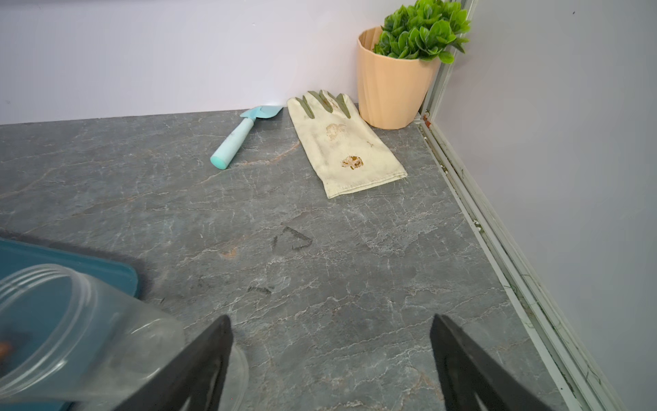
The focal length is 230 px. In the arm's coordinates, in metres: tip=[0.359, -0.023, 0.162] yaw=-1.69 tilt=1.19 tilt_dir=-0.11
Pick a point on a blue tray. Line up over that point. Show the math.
Blue tray: at (124, 276)
Where the gripper would land: (333, 379)
Gap right in the image ≈ -0.236 m
Gap up in the image ≈ 0.085 m
Image right, in the arm's axes = (cos(yaw), sin(yaw)) = (cos(-1.69), sin(-1.69)) = (-0.119, -0.993)
Image up, in the arm's axes = (-sin(yaw), cos(yaw)) = (0.993, -0.119)
Move = gap right · image right + gap up · image up = -0.236 · (-0.119, -0.993) + 0.085 · (0.993, -0.119) = (0.112, 0.224) m
Goal = tip + move = (0.359, -0.023) + (0.112, 0.224) = (0.471, 0.201) m
Distance to move = √(0.112² + 0.224²) = 0.250 m
Lined up already (within 0.02 m)? 0.250 ≥ 0.02, so no
